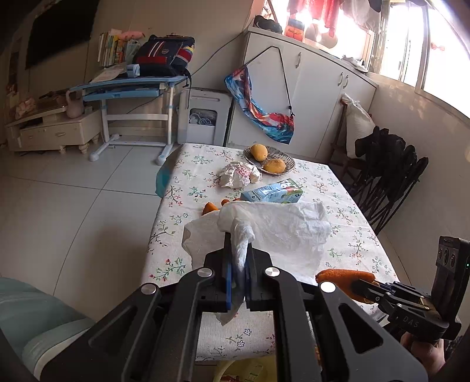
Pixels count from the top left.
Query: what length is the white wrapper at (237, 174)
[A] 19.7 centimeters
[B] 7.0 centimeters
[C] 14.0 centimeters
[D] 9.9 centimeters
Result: D
